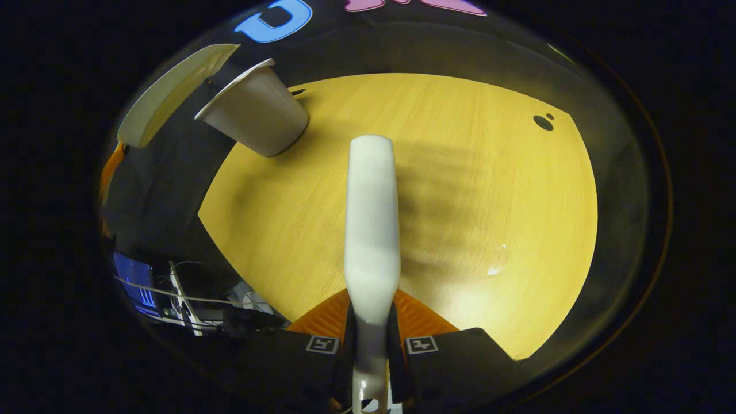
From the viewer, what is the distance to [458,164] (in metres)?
0.271

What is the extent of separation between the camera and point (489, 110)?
28.5 cm

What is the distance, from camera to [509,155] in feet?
0.811

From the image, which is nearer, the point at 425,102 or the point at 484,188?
the point at 484,188

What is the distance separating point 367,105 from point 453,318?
54.1 cm

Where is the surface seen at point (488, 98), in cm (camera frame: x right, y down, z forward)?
(29.0, -31.2, 29.5)

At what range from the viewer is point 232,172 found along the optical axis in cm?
52.4

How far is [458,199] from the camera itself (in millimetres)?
256

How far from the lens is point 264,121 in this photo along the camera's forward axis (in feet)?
1.086

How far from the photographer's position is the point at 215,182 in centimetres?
56.5

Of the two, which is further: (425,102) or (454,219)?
(425,102)

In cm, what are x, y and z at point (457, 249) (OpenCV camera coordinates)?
(12.5, 6.2, 23.6)

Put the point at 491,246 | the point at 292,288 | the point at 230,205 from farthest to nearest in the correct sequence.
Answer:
the point at 230,205 > the point at 292,288 > the point at 491,246

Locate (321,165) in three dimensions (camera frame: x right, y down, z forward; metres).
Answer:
(-0.102, -0.110, 0.371)

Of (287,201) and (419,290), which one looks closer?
(419,290)

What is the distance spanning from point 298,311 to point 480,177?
0.421 metres

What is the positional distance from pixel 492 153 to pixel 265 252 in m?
0.504

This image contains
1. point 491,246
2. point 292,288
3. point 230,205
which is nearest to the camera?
point 491,246

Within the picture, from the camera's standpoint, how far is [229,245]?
0.406 meters

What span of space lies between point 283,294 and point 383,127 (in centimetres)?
44.0

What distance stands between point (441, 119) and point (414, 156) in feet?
0.418

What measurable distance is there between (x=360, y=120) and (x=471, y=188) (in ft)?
0.986

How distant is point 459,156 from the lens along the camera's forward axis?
0.903 ft
